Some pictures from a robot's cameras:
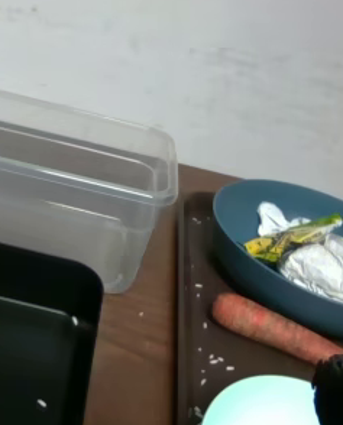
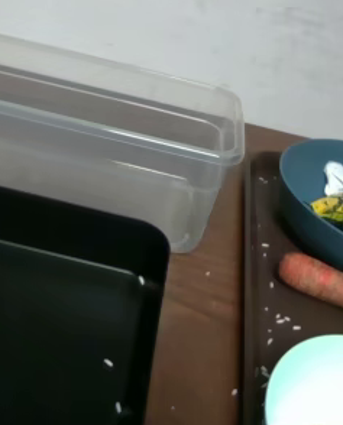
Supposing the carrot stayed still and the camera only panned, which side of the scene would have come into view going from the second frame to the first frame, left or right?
Right
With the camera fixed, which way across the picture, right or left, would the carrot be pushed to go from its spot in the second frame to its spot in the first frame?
Left
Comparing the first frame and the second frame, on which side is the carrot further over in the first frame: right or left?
Left
